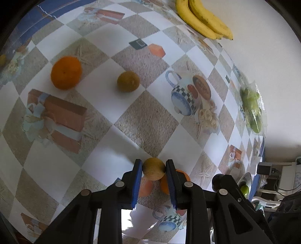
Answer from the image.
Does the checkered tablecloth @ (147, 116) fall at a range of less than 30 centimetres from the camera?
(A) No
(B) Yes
B

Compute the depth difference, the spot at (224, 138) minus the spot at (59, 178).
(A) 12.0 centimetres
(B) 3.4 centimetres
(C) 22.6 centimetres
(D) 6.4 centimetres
A

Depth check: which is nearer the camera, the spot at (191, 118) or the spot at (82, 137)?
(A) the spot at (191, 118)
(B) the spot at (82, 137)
B

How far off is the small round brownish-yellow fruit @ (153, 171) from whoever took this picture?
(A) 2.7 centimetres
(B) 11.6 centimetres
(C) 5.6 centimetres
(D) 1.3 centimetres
B

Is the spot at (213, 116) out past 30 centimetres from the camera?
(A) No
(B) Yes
A

